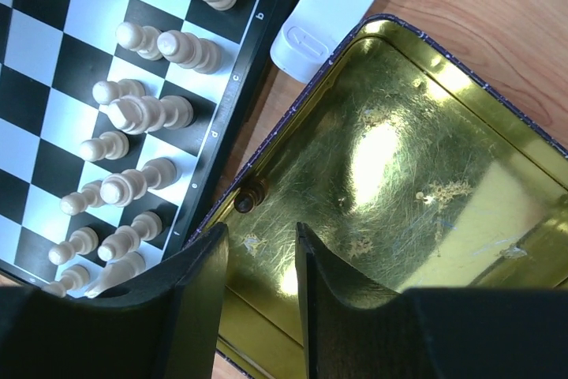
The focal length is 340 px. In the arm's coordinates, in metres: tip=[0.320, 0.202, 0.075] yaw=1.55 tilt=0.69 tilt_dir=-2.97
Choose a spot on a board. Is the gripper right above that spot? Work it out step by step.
Board: pixel (30, 50)
Going straight down, the gripper lands at: (278, 204)
Gap right in the picture ≈ -0.140 m
Gap up in the picture ≈ 0.087 m
Picture right, in the arm's axes = (cos(yaw), sin(yaw)) = (cos(1.55), sin(1.55)) = (0.021, 1.000)
Picture up, in the arm's axes = (-sin(yaw), cos(yaw)) = (-1.000, 0.021)
Move = gap right * picture right + gap up * picture up = -0.140 * (0.021, 1.000) + 0.087 * (-1.000, 0.021) = (-0.090, -0.138) m
Goal = tip + move = (0.320, 0.202) + (-0.090, -0.138) = (0.230, 0.064) m
Length of the move = sqrt((-0.090)^2 + (-0.138)^2) = 0.165 m
Lined up (within 0.02 m)? 0.165 >= 0.02, so no
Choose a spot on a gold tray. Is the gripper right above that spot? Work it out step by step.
Gold tray: pixel (439, 191)
Going straight down, the gripper lands at: (278, 204)
Gap right in the picture ≈ 0.088 m
Gap up in the picture ≈ 0.012 m
Picture right, in the arm's axes = (cos(yaw), sin(yaw)) = (cos(1.55), sin(1.55)) = (0.021, 1.000)
Picture up, in the arm's axes = (-sin(yaw), cos(yaw)) = (-1.000, 0.021)
Move = gap right * picture right + gap up * picture up = 0.088 * (0.021, 1.000) + 0.012 * (-1.000, 0.021) = (-0.010, 0.088) m
Goal = tip + move = (0.320, 0.202) + (-0.010, 0.088) = (0.310, 0.290) m
Length of the move = sqrt((-0.010)^2 + 0.088^2) = 0.089 m
Lined up (within 0.02 m)? 0.089 >= 0.02, so no
